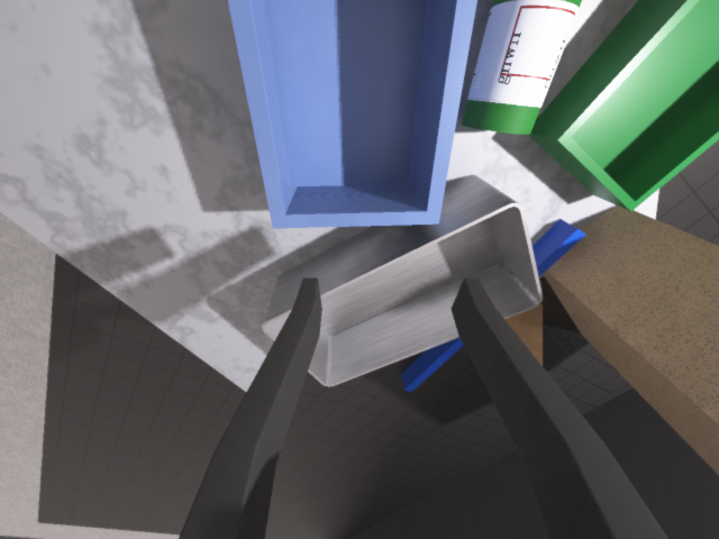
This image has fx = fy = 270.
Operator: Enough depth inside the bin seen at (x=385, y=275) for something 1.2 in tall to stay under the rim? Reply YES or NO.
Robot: YES
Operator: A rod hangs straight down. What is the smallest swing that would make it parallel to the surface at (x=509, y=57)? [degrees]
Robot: 52
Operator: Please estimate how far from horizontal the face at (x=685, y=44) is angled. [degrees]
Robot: 0
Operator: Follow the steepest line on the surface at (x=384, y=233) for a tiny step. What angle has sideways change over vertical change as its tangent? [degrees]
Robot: 0
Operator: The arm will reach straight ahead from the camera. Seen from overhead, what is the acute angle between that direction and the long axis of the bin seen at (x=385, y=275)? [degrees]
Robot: 66
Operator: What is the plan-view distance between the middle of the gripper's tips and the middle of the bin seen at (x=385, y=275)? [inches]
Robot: 2.9
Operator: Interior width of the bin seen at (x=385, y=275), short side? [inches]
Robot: 3.8
